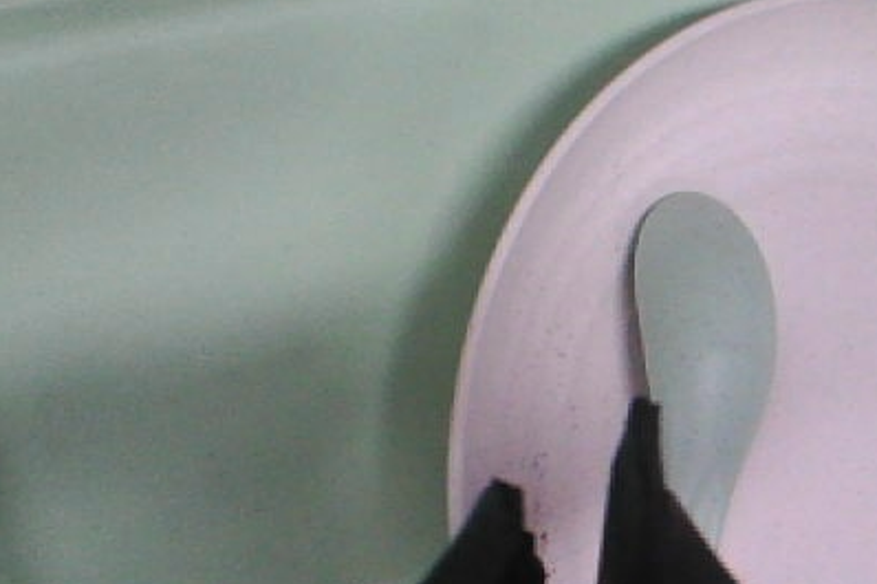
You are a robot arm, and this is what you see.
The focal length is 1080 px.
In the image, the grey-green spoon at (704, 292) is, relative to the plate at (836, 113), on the left.
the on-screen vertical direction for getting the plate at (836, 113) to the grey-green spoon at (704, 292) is down
